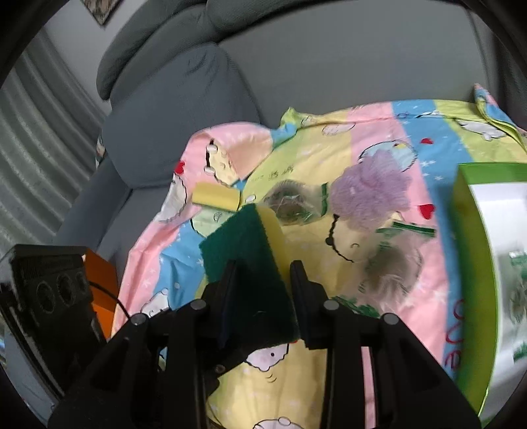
Operator: Give the depth of the cartoon bedsheet located at 277,389 relative to the camera. (in cm)
Robot: approx. 16.3 cm
Operator: The yellow sponge located at 216,195: how long in cm?
Robot: approx. 9.5 cm
